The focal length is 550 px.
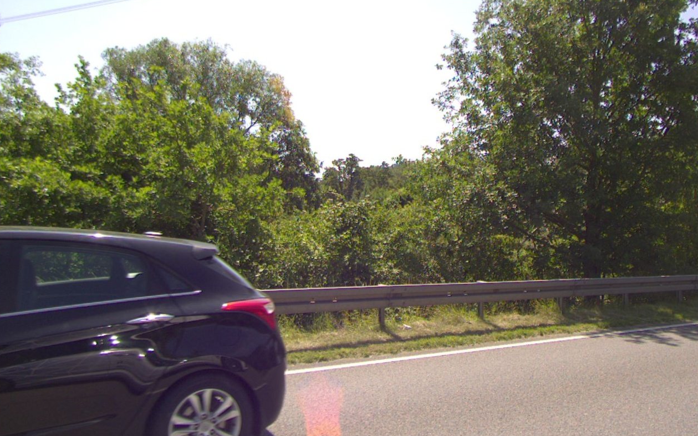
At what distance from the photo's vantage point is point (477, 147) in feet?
52.9

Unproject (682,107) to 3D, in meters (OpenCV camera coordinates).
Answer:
(9.07, -2.87, 15.23)

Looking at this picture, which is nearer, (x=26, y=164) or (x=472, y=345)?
(x=472, y=345)

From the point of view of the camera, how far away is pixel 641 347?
7411mm

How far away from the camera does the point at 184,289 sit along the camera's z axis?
3.42 meters

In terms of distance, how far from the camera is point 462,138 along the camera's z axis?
15.7m

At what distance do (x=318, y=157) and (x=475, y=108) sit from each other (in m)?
18.7

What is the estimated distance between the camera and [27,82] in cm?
1101

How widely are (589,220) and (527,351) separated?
9.26 metres

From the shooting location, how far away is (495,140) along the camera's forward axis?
14.9m

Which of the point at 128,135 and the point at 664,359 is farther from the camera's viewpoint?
the point at 128,135

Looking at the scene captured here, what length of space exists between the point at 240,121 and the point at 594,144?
8.98m

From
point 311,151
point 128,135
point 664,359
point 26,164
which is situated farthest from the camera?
point 311,151

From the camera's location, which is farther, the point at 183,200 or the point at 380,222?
the point at 380,222

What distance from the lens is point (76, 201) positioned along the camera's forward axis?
10387 millimetres

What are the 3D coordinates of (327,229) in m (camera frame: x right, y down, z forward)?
(-0.41, 0.21, 10.43)

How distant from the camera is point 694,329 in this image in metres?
8.81

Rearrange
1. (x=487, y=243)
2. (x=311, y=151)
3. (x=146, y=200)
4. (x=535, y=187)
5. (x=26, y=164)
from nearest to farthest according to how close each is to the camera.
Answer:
(x=146, y=200) → (x=26, y=164) → (x=535, y=187) → (x=487, y=243) → (x=311, y=151)

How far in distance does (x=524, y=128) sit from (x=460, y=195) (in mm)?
3747

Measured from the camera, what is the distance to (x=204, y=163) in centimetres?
1052

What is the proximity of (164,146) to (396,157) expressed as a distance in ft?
34.4

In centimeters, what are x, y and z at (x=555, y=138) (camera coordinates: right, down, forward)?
(516, -189, 1388)

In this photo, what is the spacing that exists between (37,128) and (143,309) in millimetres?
9612
